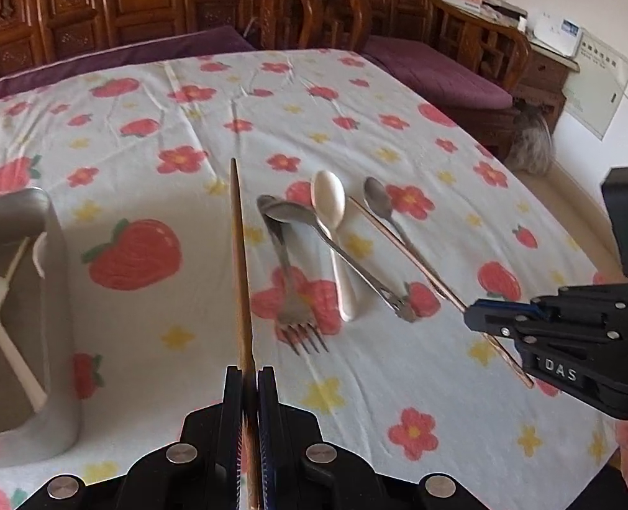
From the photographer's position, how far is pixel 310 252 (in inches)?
12.48

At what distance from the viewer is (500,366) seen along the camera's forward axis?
0.270 m

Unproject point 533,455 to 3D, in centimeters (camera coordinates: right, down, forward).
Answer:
(17.1, 14.0, 22.2)

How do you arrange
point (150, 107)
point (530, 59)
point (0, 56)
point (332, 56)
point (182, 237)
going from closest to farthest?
point (182, 237) < point (150, 107) < point (332, 56) < point (0, 56) < point (530, 59)

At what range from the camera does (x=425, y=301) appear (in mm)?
302

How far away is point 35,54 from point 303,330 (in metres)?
1.286

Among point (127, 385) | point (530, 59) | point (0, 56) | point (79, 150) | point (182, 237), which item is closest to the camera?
point (127, 385)

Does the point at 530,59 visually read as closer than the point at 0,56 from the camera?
No

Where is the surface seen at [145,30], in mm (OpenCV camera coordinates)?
(-515, -760, 1014)

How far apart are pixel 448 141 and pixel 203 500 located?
21.42 inches

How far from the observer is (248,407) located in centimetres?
10.8

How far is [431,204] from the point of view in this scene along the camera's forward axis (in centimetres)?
39.6

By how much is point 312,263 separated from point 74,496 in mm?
262

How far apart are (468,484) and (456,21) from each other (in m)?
1.585

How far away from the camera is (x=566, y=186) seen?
1551mm

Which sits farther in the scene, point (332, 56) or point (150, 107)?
point (332, 56)

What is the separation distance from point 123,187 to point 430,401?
0.331 metres

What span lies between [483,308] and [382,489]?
19.9cm

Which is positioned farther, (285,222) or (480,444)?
(285,222)

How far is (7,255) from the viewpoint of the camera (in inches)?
10.11

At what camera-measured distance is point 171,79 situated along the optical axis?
1.752 feet

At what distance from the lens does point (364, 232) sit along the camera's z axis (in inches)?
13.58

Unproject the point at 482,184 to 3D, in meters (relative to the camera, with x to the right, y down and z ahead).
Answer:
(0.216, -0.091, 0.449)
